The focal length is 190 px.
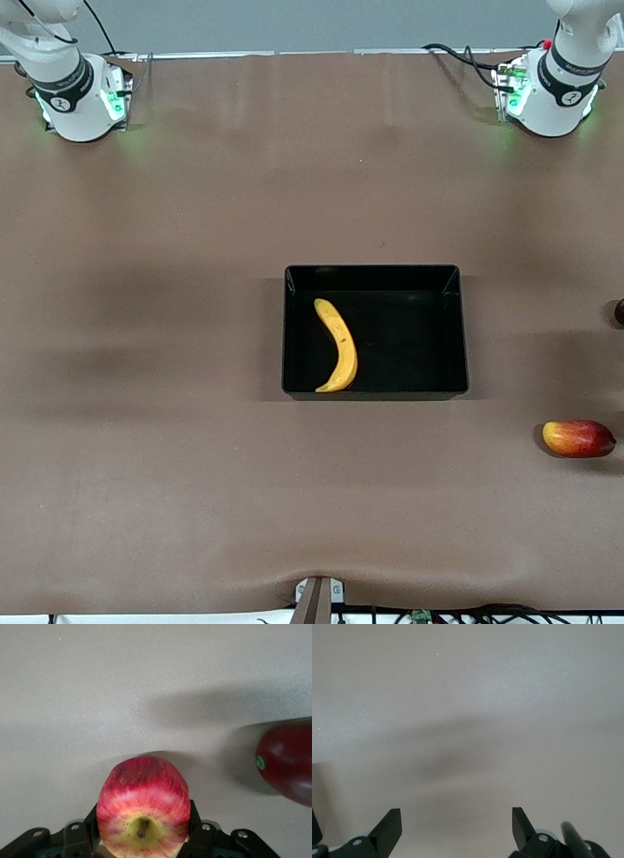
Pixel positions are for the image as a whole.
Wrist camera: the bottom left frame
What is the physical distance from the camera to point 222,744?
0.166 metres

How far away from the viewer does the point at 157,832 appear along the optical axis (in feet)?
0.398

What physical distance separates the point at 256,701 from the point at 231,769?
0.061 metres

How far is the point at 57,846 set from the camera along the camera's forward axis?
10.3cm

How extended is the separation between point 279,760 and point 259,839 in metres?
0.051

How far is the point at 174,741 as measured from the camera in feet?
0.564

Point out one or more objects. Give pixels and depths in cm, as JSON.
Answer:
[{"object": "firm apple", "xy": [142, 807], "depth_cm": 11.4}]

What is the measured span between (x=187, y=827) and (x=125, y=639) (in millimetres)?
160

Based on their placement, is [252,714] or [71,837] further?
[252,714]

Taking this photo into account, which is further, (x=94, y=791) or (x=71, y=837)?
(x=94, y=791)

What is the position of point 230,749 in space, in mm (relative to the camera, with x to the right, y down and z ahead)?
(63, 6, 166)

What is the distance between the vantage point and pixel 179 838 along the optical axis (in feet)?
0.397

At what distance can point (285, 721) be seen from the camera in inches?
6.11

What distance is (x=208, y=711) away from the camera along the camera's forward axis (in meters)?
0.164

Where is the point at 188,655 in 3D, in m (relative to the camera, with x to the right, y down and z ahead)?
(0.026, -0.074, 0.159)

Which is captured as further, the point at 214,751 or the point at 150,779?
the point at 214,751

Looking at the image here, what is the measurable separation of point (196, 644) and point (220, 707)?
2.22 inches

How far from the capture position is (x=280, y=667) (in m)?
0.150
